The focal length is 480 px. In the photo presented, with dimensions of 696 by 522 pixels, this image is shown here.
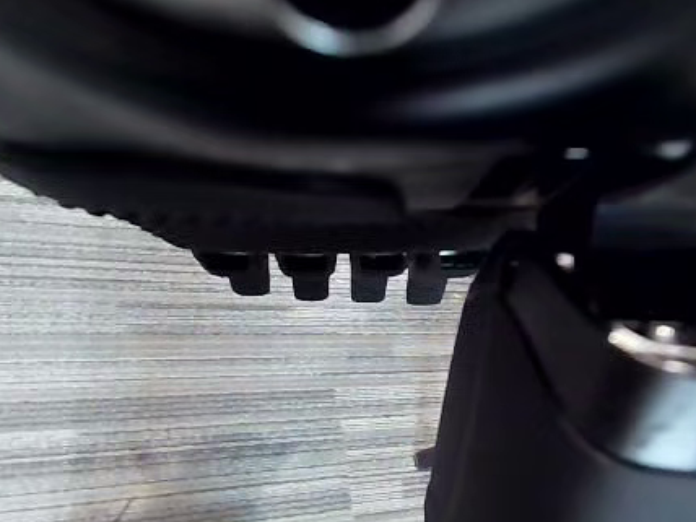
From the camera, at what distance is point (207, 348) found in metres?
0.56

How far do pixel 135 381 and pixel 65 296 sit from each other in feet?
0.40

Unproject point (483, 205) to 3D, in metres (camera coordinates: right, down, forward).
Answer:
(0.019, -0.007, 0.069)

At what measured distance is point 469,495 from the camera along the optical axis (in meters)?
0.06

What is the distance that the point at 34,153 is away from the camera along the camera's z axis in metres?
0.07

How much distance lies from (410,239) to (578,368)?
0.04m

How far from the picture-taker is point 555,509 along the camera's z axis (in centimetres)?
4.8

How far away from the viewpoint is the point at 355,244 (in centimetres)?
8.6

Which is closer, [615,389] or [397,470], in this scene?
[615,389]

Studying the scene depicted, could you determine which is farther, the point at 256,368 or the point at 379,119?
the point at 256,368

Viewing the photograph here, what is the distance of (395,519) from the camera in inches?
21.57

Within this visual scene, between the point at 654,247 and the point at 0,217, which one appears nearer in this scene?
the point at 654,247

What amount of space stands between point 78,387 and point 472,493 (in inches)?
21.54

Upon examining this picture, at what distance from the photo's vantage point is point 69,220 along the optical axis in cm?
57.5

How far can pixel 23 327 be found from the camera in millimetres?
510

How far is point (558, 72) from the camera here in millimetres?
52

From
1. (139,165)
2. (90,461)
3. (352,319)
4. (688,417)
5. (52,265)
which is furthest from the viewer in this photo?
(352,319)

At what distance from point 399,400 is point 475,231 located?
1.876 feet

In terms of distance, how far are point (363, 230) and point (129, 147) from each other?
0.112ft

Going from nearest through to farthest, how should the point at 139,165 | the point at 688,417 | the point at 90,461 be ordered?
the point at 688,417, the point at 139,165, the point at 90,461

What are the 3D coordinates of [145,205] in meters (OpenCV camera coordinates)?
(-0.029, -0.008, 0.071)

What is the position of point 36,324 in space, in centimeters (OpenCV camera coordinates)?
(-33.5, 6.9, 51.6)
